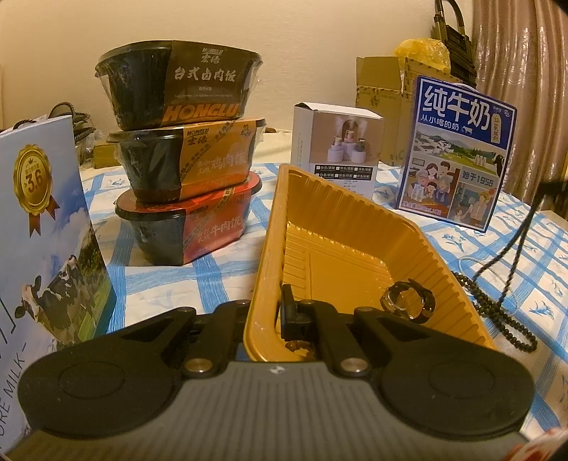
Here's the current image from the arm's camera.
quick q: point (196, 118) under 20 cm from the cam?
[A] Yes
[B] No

B

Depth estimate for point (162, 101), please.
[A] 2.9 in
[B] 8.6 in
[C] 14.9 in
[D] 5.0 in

B

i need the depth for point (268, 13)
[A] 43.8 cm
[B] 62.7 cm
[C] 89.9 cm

C

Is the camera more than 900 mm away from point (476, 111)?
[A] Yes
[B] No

B

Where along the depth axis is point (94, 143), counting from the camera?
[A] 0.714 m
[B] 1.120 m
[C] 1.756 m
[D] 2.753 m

A

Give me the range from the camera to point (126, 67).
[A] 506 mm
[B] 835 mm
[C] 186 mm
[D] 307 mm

C

